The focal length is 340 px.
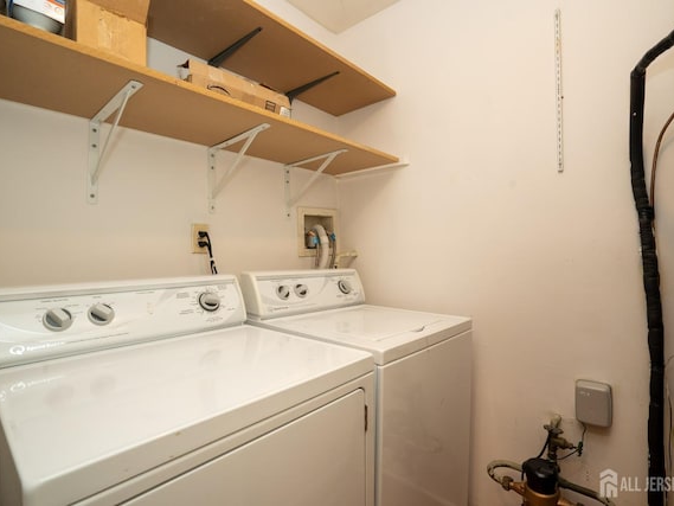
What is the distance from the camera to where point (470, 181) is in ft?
4.81

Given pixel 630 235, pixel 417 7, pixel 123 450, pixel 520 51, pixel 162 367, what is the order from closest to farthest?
pixel 123 450, pixel 162 367, pixel 630 235, pixel 520 51, pixel 417 7

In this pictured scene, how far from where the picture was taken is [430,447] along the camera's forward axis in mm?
1082

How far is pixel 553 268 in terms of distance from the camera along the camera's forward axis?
1.25 m

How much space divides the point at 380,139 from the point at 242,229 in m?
0.87

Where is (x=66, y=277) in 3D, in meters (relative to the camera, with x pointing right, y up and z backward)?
(-0.85, -0.08, -1.08)

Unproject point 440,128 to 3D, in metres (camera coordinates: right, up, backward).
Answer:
(0.49, 0.59, -1.57)

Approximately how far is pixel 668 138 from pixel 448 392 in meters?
1.10

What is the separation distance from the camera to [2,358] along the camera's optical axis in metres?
0.76

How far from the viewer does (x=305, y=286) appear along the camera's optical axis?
4.79 ft

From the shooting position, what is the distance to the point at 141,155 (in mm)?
1243

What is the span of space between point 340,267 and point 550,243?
41.5 inches

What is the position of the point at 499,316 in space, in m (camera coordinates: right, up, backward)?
(0.68, -0.27, -1.38)

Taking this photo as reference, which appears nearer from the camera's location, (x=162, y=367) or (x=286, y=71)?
(x=162, y=367)

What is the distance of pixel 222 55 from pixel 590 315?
1.75 m

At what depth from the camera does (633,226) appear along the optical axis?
3.61 feet

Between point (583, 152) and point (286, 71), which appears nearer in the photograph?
point (583, 152)

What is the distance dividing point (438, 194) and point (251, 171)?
2.91ft

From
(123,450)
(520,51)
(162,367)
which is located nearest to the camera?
(123,450)

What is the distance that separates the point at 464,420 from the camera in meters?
1.31

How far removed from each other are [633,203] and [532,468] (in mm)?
959

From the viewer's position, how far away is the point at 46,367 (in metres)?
0.78

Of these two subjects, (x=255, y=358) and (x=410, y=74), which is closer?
(x=255, y=358)
